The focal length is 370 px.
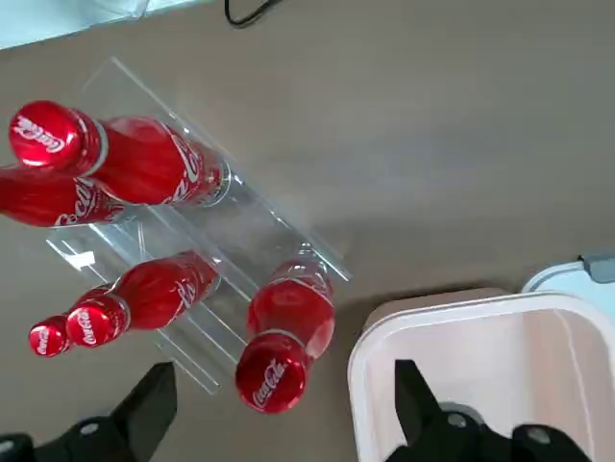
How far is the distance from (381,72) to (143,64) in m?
0.301

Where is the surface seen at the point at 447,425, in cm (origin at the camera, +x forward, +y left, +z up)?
(9.3, -3.5, -4.9)

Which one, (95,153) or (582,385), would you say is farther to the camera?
(582,385)

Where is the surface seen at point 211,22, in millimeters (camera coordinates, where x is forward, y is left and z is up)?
(462, 121, 262)

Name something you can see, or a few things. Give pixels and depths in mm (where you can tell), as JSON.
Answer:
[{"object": "clear rack", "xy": [241, 232]}, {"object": "pink basket", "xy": [480, 386], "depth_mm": 465}, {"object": "Coca-Cola bottle", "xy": [285, 337], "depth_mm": 155}]

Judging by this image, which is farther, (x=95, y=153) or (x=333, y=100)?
(x=333, y=100)

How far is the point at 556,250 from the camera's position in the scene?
1.485 ft

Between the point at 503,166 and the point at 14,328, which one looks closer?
the point at 503,166

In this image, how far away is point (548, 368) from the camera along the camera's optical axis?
0.418 meters

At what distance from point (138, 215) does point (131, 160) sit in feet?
0.748

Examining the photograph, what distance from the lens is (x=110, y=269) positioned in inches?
19.31

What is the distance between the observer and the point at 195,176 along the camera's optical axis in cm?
24.0

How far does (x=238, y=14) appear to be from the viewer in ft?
1.506

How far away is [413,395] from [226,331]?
1.343 feet

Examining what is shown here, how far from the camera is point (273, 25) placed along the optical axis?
457 millimetres

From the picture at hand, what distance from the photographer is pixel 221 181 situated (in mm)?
307

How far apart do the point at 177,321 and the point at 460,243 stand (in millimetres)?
377

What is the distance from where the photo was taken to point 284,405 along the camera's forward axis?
142mm
